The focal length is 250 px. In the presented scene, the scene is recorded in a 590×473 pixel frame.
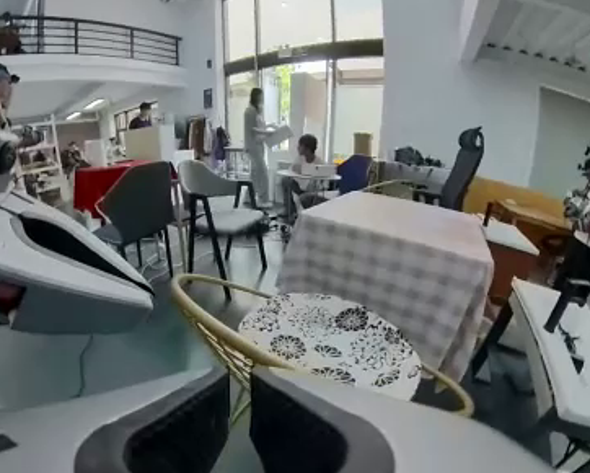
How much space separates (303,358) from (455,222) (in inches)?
32.52

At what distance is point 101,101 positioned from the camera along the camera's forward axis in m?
4.390

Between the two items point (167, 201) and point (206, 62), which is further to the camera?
point (206, 62)

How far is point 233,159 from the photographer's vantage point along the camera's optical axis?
525.4cm

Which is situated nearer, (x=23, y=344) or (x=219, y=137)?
(x=23, y=344)

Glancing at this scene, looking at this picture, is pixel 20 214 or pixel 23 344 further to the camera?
pixel 23 344

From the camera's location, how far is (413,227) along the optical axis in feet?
2.767

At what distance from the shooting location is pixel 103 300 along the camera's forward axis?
8.4 centimetres

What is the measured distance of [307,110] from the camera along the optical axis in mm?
3476

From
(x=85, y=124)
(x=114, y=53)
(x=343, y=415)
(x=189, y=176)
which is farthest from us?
(x=85, y=124)

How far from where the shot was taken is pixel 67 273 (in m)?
0.075

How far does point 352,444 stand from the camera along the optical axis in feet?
0.180

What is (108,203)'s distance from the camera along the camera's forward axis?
0.920 metres

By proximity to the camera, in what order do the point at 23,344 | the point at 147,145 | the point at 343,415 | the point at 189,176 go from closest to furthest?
the point at 343,415 → the point at 23,344 → the point at 189,176 → the point at 147,145

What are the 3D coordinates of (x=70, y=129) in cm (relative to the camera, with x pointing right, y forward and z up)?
(-505.0, 397.8, 263.5)

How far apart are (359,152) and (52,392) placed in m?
4.442

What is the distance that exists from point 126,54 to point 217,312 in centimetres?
576.4

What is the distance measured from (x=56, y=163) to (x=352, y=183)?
4.843 m

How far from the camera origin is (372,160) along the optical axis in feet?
7.471

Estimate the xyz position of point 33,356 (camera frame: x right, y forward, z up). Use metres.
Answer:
(-1.178, 0.659, -0.572)

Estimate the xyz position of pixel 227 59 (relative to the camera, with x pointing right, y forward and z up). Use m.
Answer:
(-1.330, 4.755, 4.030)

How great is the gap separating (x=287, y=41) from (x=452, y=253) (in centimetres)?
521.4

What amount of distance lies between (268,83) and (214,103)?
127.8 centimetres
